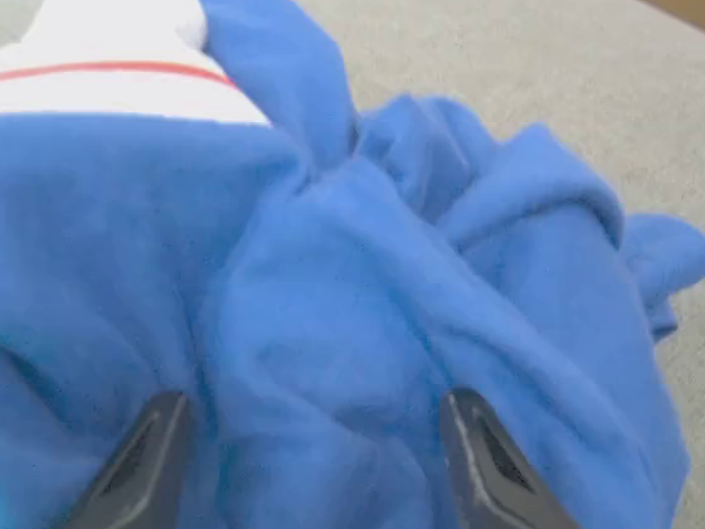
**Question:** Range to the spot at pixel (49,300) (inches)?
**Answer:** Estimated at 3.6 in.

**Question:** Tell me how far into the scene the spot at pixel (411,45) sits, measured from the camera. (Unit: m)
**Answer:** Approximately 0.381 m.

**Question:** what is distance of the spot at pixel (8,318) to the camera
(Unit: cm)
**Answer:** I'd say 8.6 cm.

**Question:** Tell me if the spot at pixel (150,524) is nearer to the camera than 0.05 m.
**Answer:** no

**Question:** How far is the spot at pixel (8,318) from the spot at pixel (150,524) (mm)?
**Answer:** I get 36 mm.

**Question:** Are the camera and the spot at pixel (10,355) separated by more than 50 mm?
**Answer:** yes

